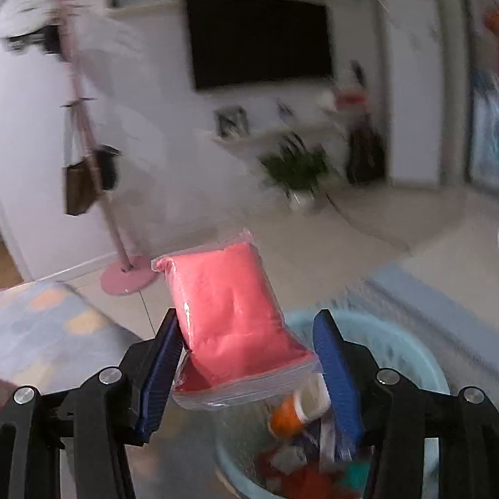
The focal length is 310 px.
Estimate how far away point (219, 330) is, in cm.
11.0
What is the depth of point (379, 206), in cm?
208.2
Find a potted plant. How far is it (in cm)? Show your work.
Location: (297, 169)
Endpoints: (280, 187), (325, 151)
Apparent size = √((325 − 280)² + (187 − 151)²) = 58 px
Real size ≈ 37.4 cm
Depth = focal length × real size ÷ apparent size = 310 × 37.4 ÷ 58 = 199.9 cm
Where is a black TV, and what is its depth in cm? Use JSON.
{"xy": [245, 39], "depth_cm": 154.2}
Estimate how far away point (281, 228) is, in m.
1.946
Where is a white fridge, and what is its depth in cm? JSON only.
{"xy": [410, 12], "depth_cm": 157.7}
